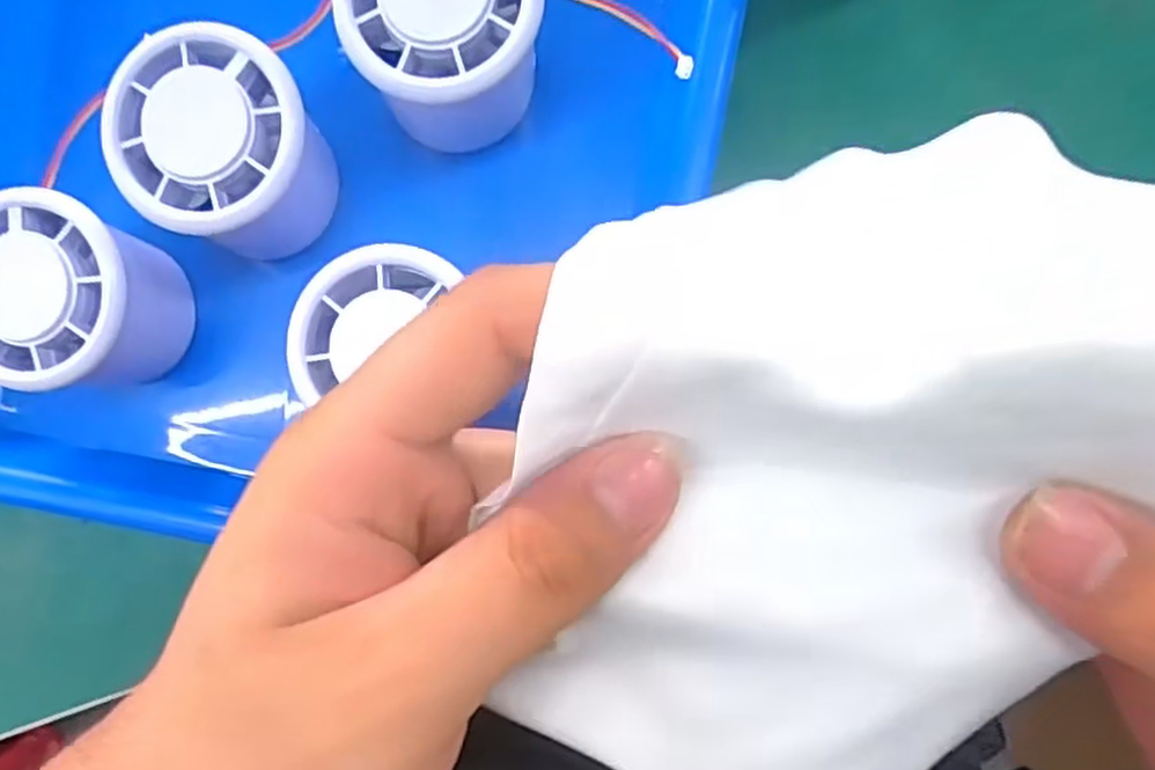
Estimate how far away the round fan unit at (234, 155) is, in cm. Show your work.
Edges: (103, 158), (335, 160)
Actual span ≈ 7.2 cm
Span in the image = √((335 - 103)² + (160 - 158)²) = 232 px
Focal length ≈ 820 px
Depth = focal length × actual span / span in the image = 820 × 7.2 / 232 = 25.4 cm
